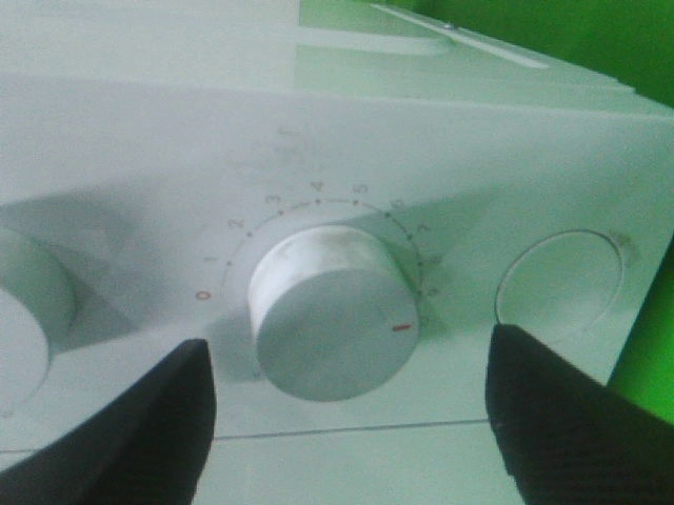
Prompt: Question for the scene: gripper goes 1.6 inches ahead in its facing direction — is the round button at (557, 285) still beyond it?
A) Yes
B) No
Response: B

Prompt: up or down in the cam view to aim at the round button at (557, 285)
A) down
B) up
Response: B

Prompt: Camera view: the round button at (557, 285) left or right of the gripper?
A) right
B) left
Response: A

Prompt: camera to the numbered timer knob at (332, 309) distance pls
A) 3 inches
B) 4 inches
Response: B

Prompt: Does pointing the jaws straight at the numbered timer knob at (332, 309) require an upward or a downward shift in the gripper camera image?
A) down
B) up
Response: B

